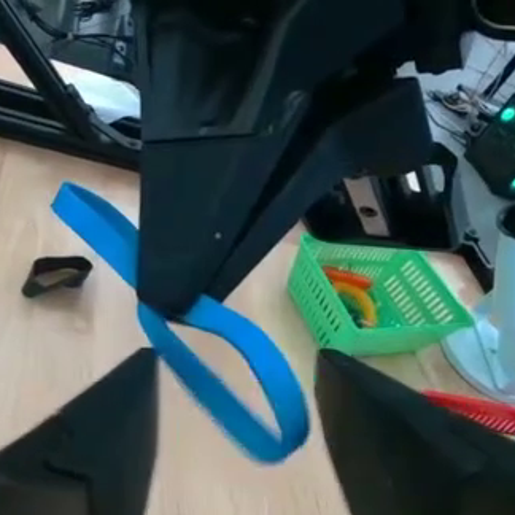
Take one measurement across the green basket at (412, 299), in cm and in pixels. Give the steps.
Real span ~ 17.1 cm
Edge pixels: (290, 289), (471, 315)
Span in pixels = sqrt((471 - 290)**2 + (315 - 289)**2) = 183 px
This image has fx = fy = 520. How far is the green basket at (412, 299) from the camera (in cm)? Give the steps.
Depth = focal length * real span / span in pixels = 520 * 17.1 / 183 = 48.6 cm
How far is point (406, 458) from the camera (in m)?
0.072
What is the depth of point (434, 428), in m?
0.071
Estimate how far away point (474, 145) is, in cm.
347.5
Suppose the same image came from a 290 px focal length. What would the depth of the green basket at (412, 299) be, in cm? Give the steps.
Depth = focal length * real span / span in pixels = 290 * 17.1 / 183 = 27.1 cm
